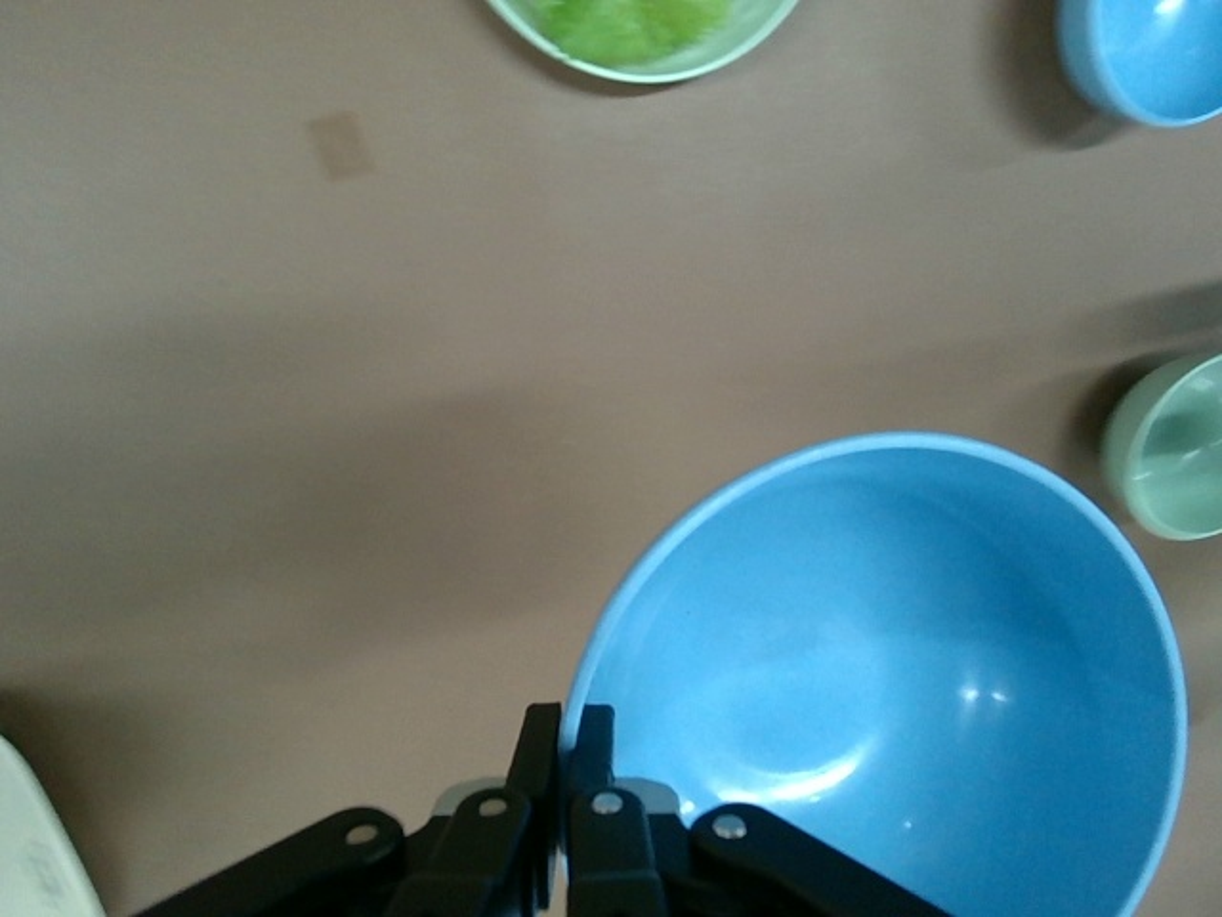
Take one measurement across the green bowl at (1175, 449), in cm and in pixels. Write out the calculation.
Actual size ≈ 11.9 cm
Edges: (1161, 367), (1161, 537)
Size in the image = 537 - 367 = 170 px
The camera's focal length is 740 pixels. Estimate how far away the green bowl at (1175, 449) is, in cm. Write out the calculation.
Depth = focal length · actual size / size in the image = 740 · 11.9 / 170 = 51.8 cm
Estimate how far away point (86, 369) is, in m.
0.384
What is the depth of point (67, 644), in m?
0.434
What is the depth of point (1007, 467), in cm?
15.0
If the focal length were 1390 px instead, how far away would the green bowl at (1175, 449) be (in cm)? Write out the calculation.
Depth = focal length · actual size / size in the image = 1390 · 11.9 / 170 = 97.3 cm
